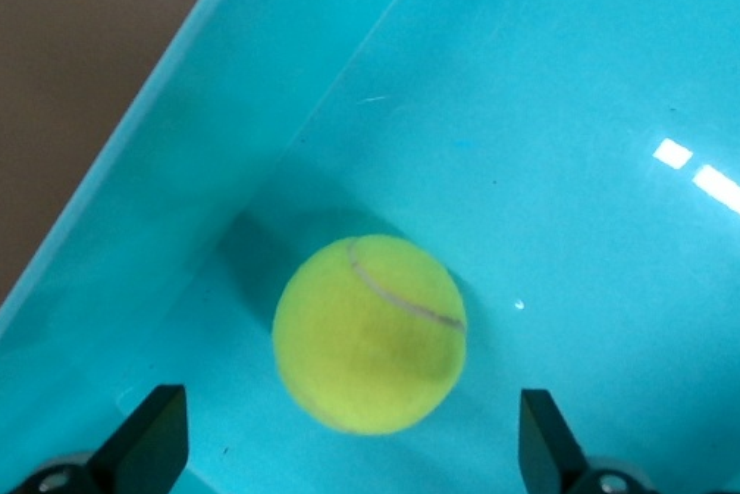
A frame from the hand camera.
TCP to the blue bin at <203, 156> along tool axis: 1.4 centimetres
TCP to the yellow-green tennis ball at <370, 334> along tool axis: 2.8 centimetres
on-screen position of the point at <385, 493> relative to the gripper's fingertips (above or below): Below
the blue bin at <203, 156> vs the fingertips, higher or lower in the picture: Higher
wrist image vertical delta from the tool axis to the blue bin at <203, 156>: Up by 7.0 centimetres
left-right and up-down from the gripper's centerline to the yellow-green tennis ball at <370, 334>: Right by 0.3 centimetres, then up by 1.0 centimetres
